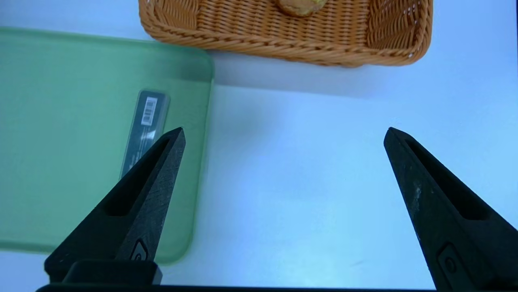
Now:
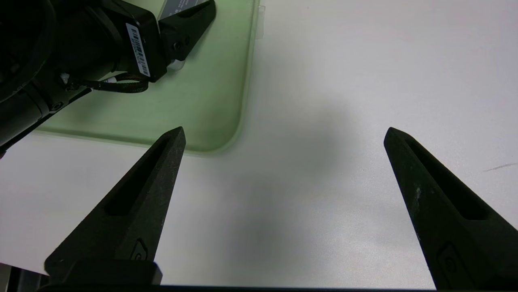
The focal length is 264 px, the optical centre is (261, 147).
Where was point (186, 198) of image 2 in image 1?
out of view
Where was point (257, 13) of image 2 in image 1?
[203, 155]
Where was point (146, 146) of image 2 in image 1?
hidden
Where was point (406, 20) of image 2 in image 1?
[303, 167]
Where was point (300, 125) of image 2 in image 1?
[235, 240]
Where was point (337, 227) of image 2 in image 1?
out of view
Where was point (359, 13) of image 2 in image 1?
[274, 160]
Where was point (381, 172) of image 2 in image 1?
[290, 271]
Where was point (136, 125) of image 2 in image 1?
hidden
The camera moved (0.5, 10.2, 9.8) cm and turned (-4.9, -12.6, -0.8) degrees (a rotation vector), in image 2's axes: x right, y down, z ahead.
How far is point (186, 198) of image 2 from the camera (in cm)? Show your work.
Match in image 1: out of view, so can't triangulate
Estimated depth ≈ 24.0 cm
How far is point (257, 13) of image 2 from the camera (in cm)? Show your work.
Match in image 1: (203, 155)
Lens distortion: small
Without the rotation = (203, 155) rotated by (4.9, 12.6, 0.8) degrees = (262, 132)
Parallax in y = 132 − 13 = 119 px
Pixels from centre = 132 − 147 = -15 px
Depth = (focal length × move down − pixels from centre × move ahead) ÷ parallax = (264 × 10.2 − (-15) × 9.8) ÷ 119 = (2692.8 − (-147)) ÷ 119 = 2839.8 ÷ 119 = 23.9 cm
